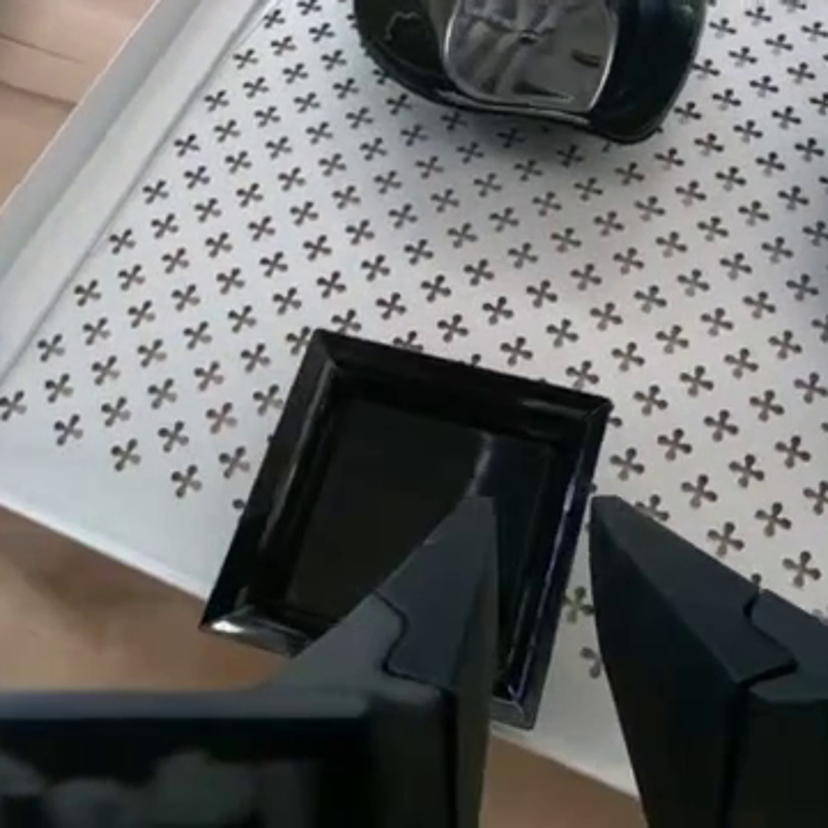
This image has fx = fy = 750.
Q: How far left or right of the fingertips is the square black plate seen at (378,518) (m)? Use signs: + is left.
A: 0.032
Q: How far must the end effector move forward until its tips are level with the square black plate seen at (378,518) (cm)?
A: 3.6
